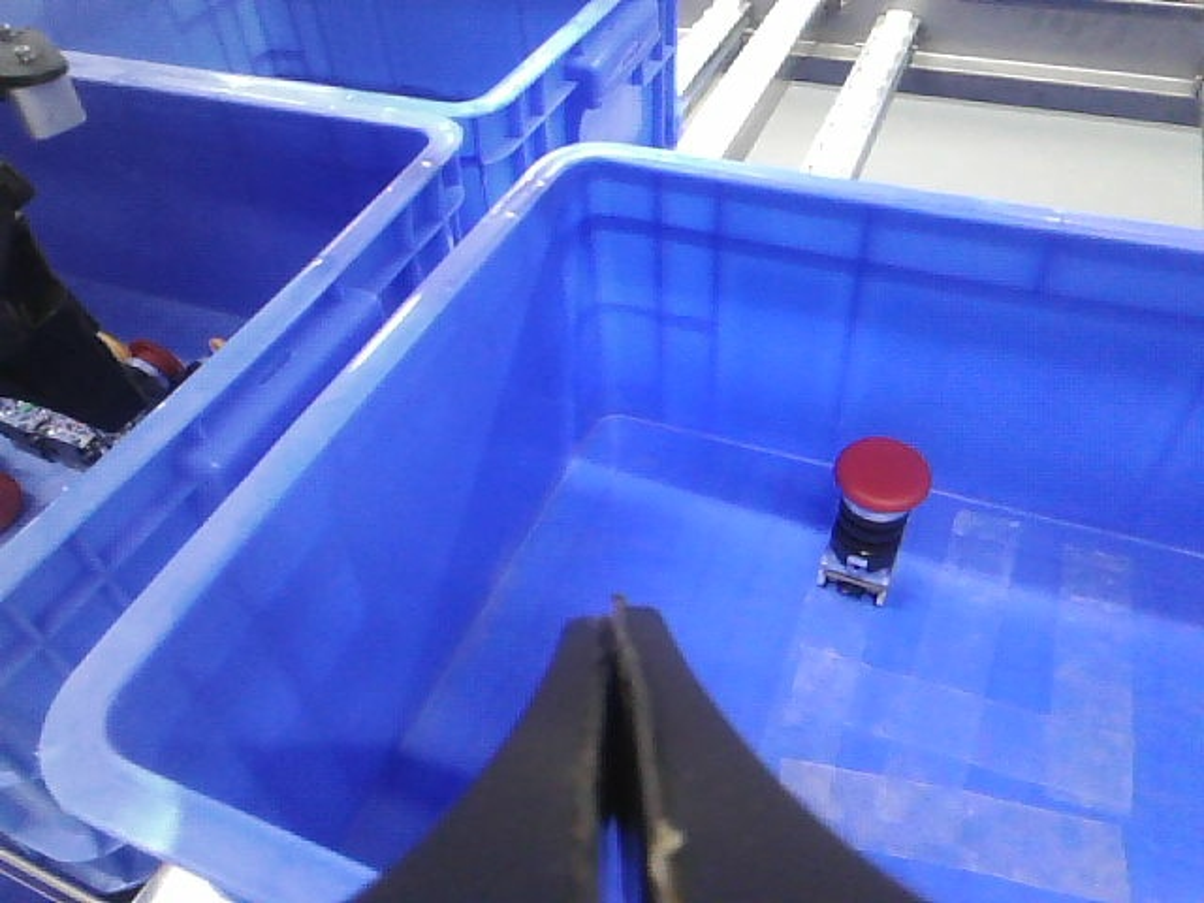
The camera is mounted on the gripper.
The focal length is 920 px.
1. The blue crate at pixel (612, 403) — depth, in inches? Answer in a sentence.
From the viewpoint of this photo, the blue crate at pixel (612, 403) is 20.3 inches away.
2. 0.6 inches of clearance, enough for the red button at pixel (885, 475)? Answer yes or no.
No.
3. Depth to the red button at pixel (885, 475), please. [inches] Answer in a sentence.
The distance from the camera to the red button at pixel (885, 475) comes out to 15.1 inches.
